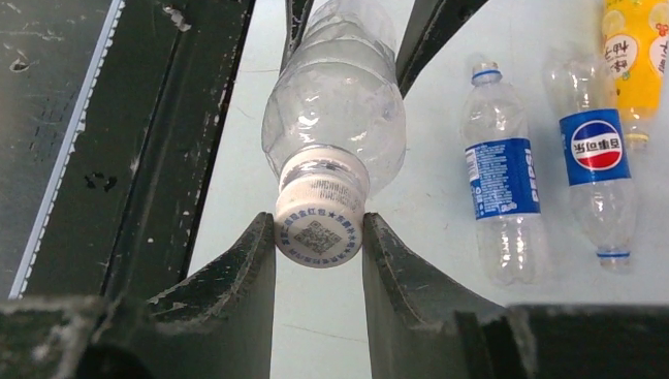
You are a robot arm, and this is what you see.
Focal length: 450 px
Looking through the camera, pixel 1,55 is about 39.0 cm away.
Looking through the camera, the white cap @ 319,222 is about 14.0 cm away.
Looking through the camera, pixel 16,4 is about 40.1 cm away.
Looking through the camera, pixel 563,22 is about 55.7 cm away.
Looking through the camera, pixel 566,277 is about 48.7 cm away.
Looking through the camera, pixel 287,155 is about 16.9 cm away.
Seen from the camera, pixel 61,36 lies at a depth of 40.5 cm.
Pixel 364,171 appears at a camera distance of 16.7 cm.
